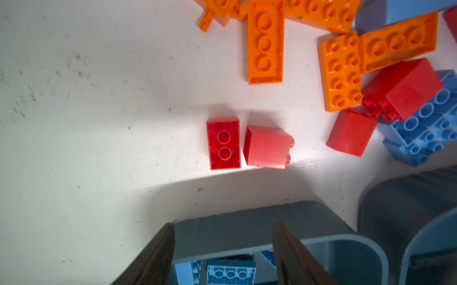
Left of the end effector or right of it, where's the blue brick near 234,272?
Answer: Right, that's it.
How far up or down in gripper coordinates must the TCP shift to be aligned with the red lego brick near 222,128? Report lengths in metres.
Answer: Move 0.028 metres up.
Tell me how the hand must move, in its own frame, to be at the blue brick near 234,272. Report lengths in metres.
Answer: The gripper should go 0.013 metres right, 0.155 metres down and 0.056 metres forward.
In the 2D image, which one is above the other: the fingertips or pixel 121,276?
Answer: The fingertips appear above pixel 121,276 in the 2D image.
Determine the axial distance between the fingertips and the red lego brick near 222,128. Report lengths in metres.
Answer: 0.083 metres in the pointing direction.
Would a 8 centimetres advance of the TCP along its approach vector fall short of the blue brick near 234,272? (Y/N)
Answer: N.
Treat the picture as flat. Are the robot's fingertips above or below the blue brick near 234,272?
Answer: In the picture, the robot's fingertips are above the blue brick near 234,272.
